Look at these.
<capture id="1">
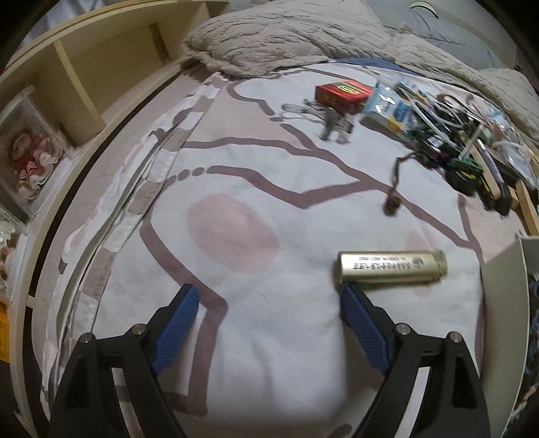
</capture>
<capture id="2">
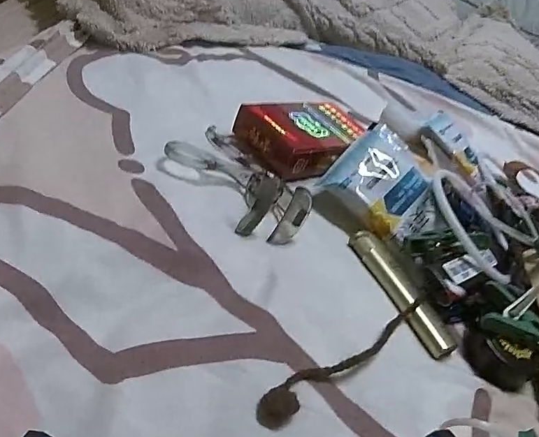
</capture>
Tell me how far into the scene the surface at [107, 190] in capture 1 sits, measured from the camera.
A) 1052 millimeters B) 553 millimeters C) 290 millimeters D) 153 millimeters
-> D)
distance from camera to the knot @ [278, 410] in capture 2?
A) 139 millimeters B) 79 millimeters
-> A)
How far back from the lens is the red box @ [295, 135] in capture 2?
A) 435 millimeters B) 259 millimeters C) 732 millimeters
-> B)
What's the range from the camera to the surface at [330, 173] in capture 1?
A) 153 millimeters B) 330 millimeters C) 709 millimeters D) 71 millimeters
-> A)
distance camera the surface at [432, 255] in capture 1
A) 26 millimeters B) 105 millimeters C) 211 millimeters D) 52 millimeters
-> B)
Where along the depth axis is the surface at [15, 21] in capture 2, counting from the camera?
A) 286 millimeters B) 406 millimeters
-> B)
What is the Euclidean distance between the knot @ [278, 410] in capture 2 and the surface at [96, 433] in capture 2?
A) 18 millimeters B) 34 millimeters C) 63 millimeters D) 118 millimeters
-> C)
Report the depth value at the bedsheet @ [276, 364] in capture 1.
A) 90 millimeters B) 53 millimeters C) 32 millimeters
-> A)
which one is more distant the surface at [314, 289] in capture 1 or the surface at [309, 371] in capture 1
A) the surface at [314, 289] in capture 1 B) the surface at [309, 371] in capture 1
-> A)
